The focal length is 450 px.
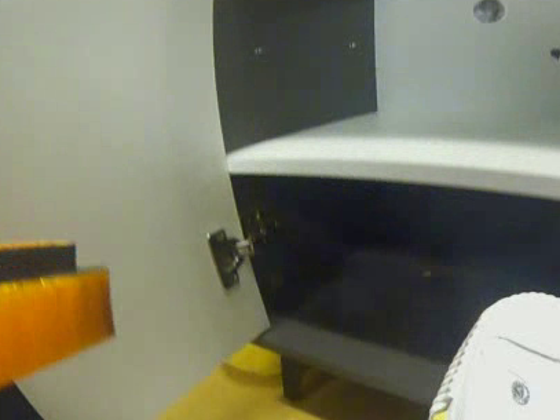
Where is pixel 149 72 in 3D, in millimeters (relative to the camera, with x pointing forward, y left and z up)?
(349, 123, 133)

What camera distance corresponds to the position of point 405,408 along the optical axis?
412 mm

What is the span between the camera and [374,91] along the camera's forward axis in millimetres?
579

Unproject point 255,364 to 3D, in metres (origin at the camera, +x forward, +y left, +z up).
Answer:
(0.513, 0.040, -0.206)

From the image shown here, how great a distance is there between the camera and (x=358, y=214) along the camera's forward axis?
551 millimetres

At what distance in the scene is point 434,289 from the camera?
0.452 m

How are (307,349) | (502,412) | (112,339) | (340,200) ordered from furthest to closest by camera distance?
(340,200)
(307,349)
(112,339)
(502,412)

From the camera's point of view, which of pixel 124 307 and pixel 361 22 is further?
pixel 361 22

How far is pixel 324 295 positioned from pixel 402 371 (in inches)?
6.66

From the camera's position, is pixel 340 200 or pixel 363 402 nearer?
pixel 363 402

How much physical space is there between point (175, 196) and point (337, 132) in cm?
16.9

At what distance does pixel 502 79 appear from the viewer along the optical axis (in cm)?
45.4

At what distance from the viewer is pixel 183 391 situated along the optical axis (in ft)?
1.243

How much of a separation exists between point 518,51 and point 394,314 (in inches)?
14.47

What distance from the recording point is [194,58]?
0.379 metres

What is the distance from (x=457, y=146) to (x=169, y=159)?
0.235 meters

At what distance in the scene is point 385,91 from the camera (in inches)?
22.60

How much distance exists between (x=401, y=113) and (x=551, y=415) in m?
0.504

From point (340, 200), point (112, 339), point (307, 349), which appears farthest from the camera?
point (340, 200)

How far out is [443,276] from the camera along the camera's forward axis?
0.480 metres

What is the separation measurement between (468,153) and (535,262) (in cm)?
26.5

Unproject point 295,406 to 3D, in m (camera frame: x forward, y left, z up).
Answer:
(0.459, -0.004, -0.248)

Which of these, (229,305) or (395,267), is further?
(395,267)
